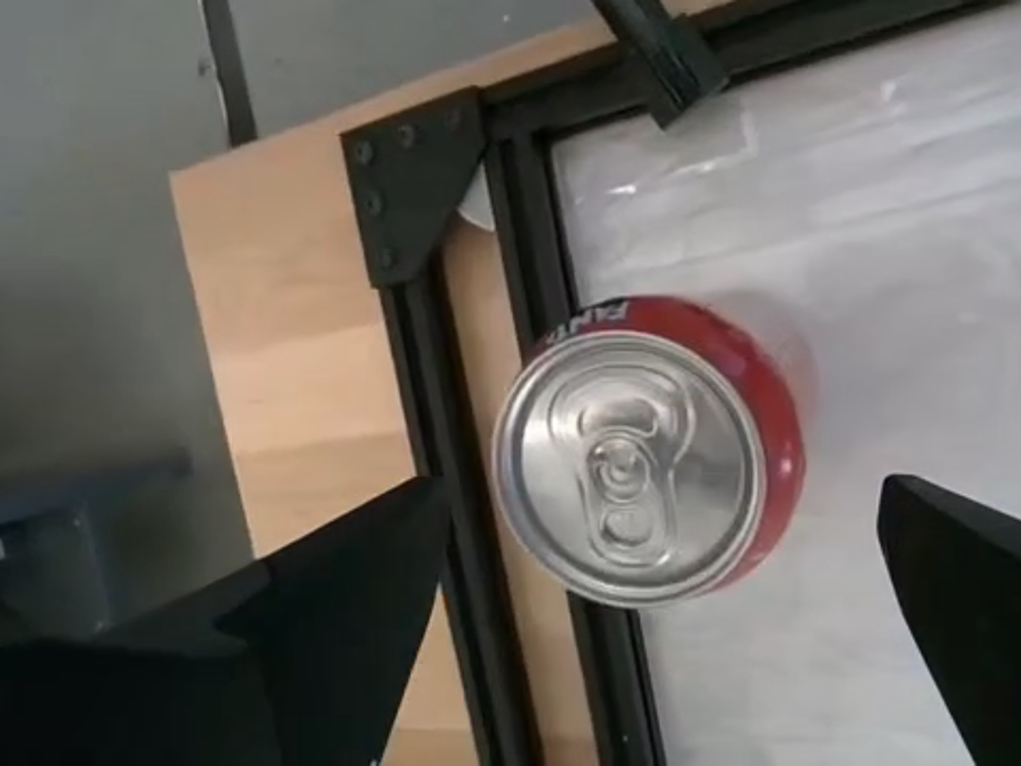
If this photo were rotated 180 degrees, which would then sit nearer the top edge, the black frame rail at (415, 152) or the can at (647, 460)?
Answer:
The can.
If you're looking at the can at (647, 460) in the image and want to look at the black frame rail at (415, 152) next, which way do you shift your gaze, left or right?
Answer:
Left.
A bar sliding in from the right side of the image would reach which one last, the black frame rail at (415, 152) or the can at (647, 460)?
Answer:
The black frame rail.
With scissors working down from the picture's top, which of the black frame rail at (415, 152) or the can at (647, 460) do they reach first?
Answer:
The black frame rail.
A laser rangefinder at the camera fires one pulse that strikes both the can at (647, 460) and the black frame rail at (415, 152). Does the reflection off the can at (647, 460) come back later?
Answer:
No.
